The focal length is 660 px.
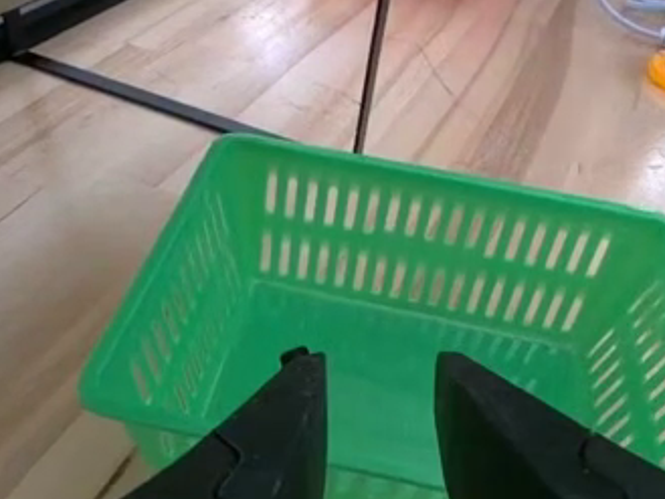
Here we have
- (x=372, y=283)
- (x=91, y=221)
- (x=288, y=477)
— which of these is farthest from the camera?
(x=91, y=221)

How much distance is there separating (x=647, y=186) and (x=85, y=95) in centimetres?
29.4

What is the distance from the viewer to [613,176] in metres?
0.337

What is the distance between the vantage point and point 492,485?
0.256 feet

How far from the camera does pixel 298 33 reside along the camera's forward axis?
427 mm

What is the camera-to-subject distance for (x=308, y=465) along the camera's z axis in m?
0.081

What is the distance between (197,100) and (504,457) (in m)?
0.312

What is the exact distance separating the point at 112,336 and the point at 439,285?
12.2 centimetres

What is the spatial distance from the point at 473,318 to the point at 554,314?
1.13 inches

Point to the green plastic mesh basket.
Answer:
[411, 316]

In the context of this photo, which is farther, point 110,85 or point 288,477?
point 110,85

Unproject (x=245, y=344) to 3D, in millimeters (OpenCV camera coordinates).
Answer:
(-31, 34, 232)

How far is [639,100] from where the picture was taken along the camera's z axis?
1.325ft

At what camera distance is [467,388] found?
0.088m

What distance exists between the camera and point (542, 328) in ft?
0.792

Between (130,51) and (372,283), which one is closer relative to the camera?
(372,283)

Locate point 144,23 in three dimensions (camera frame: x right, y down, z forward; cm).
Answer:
(-11.9, -14.3, 41.7)

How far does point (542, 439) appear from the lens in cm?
7.2
